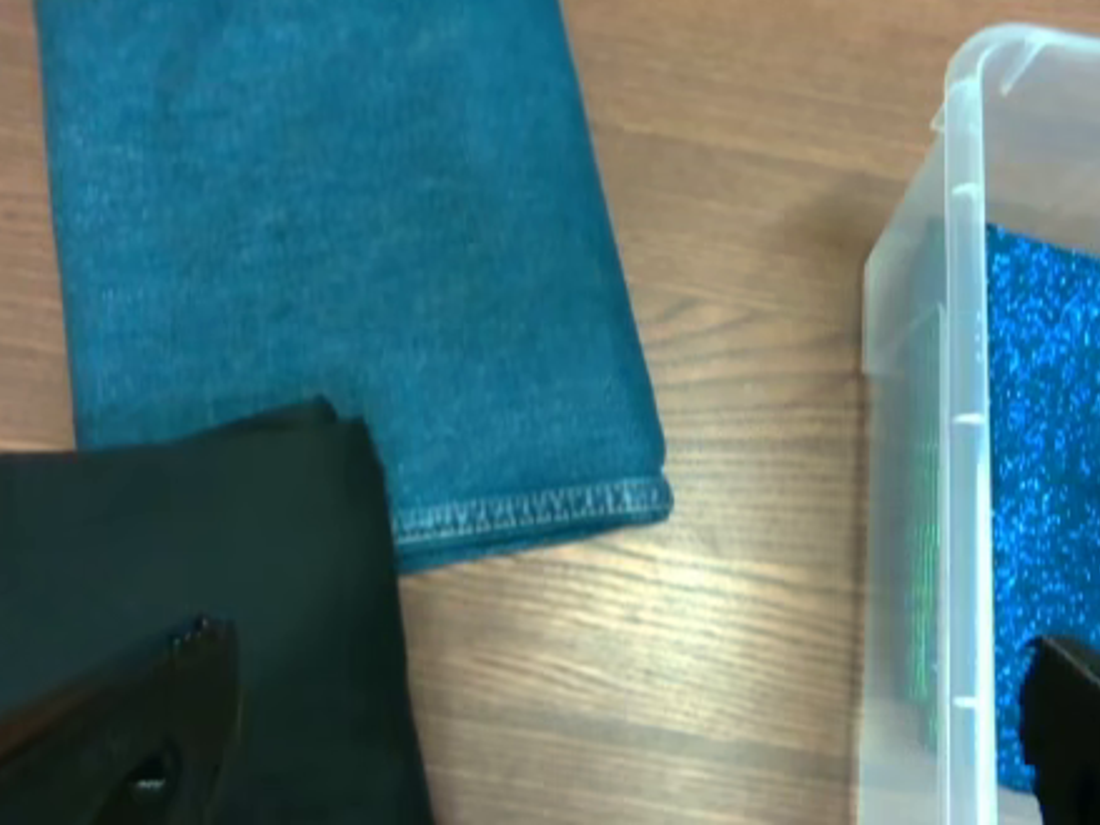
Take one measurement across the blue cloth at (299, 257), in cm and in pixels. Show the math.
Real size: about 22.4 cm
Edges: (64, 303), (603, 199)
Size in the image = sqrt((603 - 64)^2 + (303 - 199)^2) = 549 px
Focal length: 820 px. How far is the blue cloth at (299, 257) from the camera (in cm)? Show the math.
Depth = focal length * real size / size in the image = 820 * 22.4 / 549 = 33.5 cm
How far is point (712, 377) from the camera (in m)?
0.383
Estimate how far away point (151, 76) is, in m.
0.345
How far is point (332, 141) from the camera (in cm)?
34.2
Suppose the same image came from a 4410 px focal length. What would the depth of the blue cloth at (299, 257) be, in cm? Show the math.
Depth = focal length * real size / size in the image = 4410 * 22.4 / 549 = 179.9 cm
